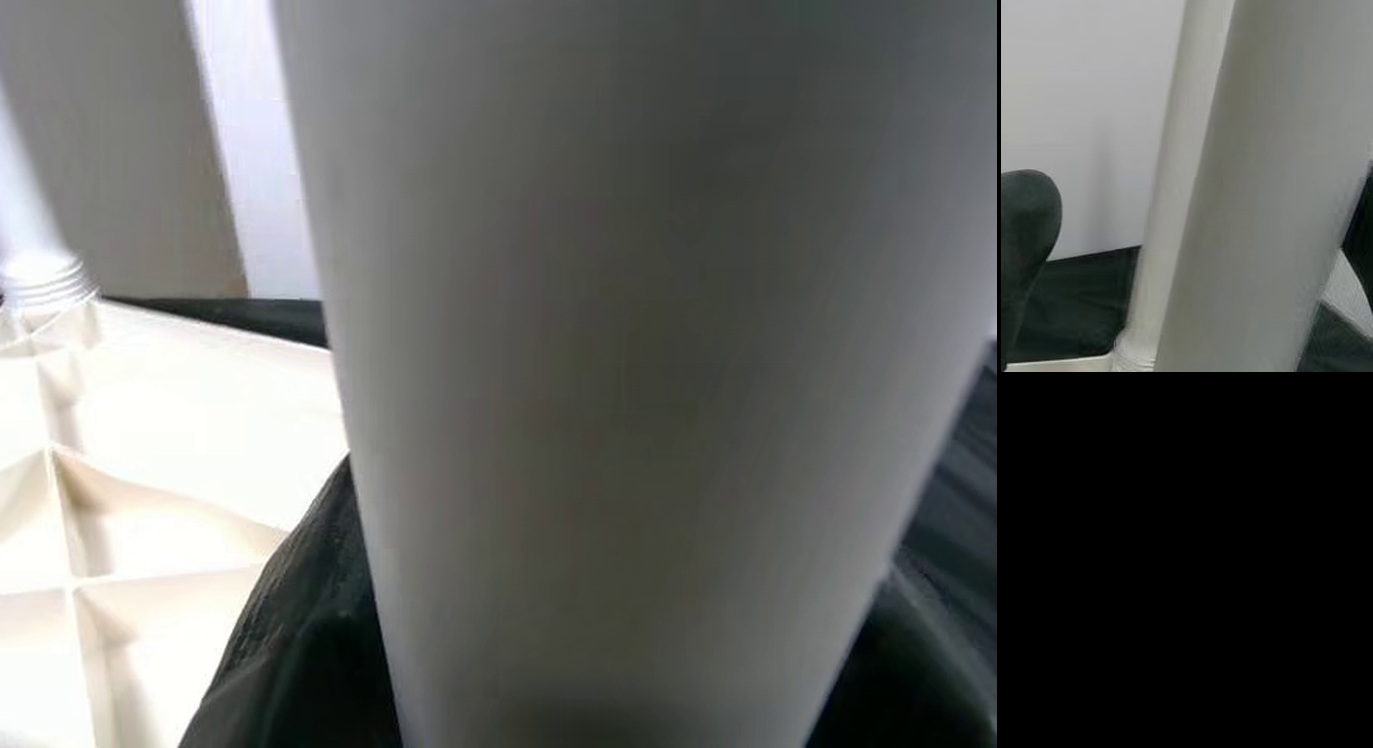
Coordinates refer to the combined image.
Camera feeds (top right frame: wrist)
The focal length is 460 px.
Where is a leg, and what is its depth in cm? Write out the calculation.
Position in the image: (1297, 171)
Endpoints: (1208, 125), (1364, 179)
Size in the image = sqrt((1364 - 1208)^2 + (179 - 125)^2) = 165 px
Real size: about 2.8 cm
Depth = focal length * real size / size in the image = 460 * 2.8 / 165 = 7.8 cm
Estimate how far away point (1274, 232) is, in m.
0.077
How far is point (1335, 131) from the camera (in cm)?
7.1
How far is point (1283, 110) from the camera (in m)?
0.070
